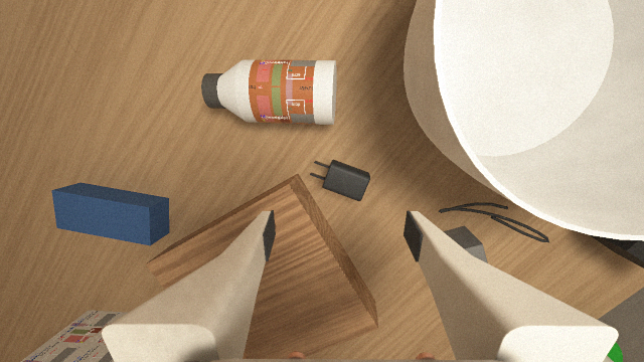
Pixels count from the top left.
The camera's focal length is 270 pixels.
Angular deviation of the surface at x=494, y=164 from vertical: 11°
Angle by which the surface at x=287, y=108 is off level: 30°
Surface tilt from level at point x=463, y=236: 90°
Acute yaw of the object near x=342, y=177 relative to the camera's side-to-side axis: 19°
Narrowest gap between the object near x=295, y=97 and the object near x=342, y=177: 35 millimetres
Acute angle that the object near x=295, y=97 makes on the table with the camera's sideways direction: 2°
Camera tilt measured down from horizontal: 74°
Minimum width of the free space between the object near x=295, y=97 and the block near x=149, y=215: 123 millimetres
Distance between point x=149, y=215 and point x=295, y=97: 197 millimetres
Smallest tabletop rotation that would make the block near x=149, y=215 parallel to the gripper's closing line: 8°
